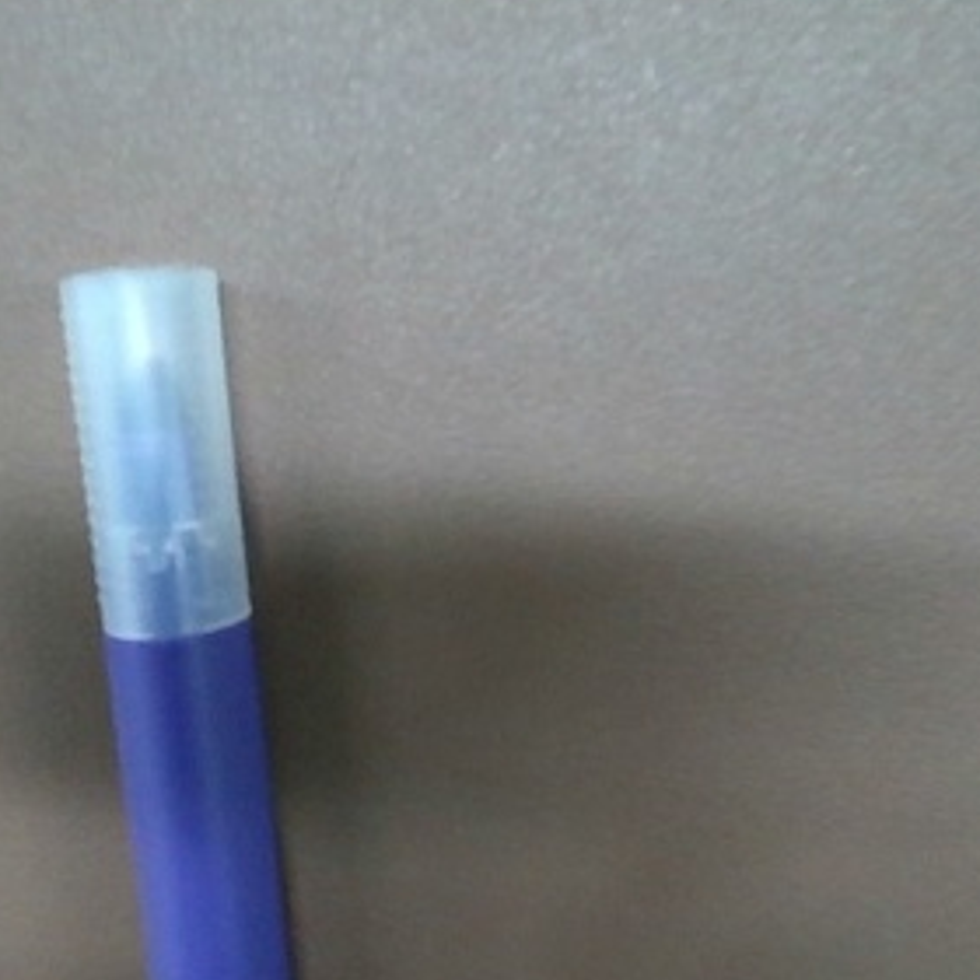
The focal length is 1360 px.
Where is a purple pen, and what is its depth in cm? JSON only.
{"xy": [138, 323], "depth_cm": 12.8}
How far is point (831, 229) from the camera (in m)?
0.130
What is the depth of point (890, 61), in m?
0.126
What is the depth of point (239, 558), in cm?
13.7
